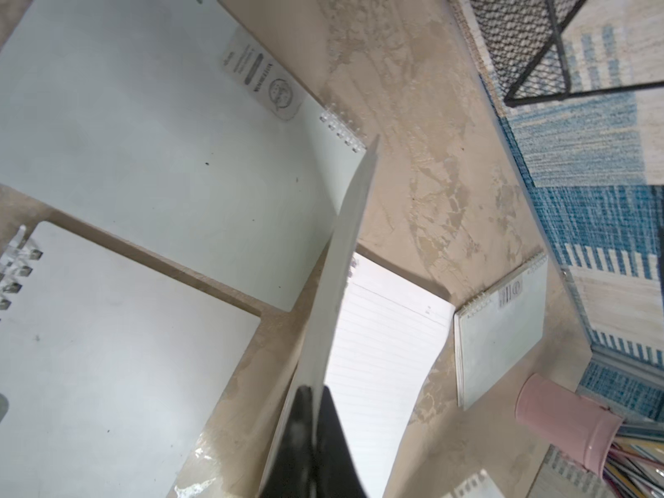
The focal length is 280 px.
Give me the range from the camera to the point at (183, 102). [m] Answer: 0.163
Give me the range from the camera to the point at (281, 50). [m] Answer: 0.188
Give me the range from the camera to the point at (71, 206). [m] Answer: 0.145
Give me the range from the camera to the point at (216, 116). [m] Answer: 0.174
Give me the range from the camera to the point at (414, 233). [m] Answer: 0.298
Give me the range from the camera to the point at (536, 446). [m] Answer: 0.640
